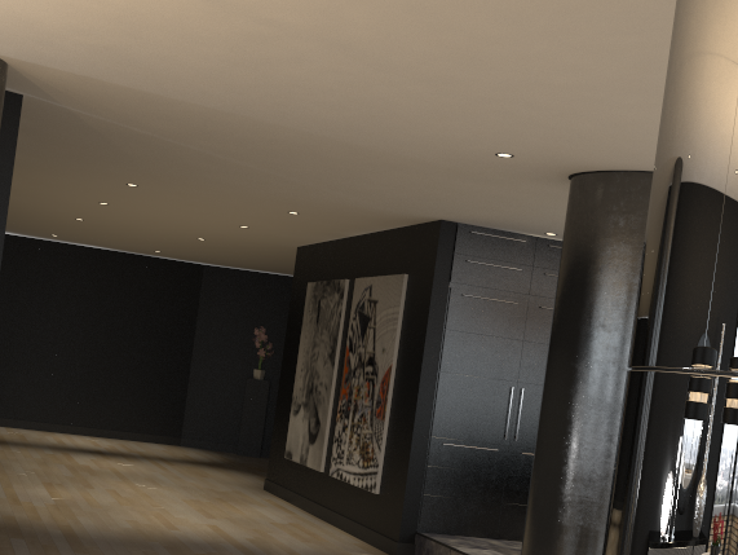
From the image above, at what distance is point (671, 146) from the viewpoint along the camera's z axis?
5.75 feet

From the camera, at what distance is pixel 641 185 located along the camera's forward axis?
6528 millimetres

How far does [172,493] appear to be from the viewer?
11068 millimetres

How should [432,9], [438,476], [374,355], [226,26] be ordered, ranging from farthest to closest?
[374,355], [438,476], [226,26], [432,9]

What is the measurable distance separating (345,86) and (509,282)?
438 centimetres

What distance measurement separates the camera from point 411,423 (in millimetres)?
9200

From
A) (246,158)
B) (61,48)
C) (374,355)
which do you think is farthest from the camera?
(374,355)

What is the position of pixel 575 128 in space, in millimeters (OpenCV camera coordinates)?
(992, -712, 5719)

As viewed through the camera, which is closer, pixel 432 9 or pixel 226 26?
pixel 432 9

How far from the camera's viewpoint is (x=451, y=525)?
9.23 m

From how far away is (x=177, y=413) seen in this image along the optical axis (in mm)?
16703

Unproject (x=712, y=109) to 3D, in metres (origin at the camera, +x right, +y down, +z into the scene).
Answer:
(0.47, -0.23, 1.65)

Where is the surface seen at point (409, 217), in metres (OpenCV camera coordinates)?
(0.32, -0.48, 9.46)

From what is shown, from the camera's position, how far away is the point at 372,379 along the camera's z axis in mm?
10015

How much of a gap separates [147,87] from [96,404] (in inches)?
438

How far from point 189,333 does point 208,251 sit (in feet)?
7.95

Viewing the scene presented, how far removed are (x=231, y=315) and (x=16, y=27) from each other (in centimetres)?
1201

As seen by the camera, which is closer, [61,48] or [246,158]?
[61,48]

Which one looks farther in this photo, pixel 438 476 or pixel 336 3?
pixel 438 476

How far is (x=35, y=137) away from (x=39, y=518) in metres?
2.89

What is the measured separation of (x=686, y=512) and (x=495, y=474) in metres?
7.97

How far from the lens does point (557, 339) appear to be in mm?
6713

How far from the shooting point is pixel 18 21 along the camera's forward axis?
490 cm
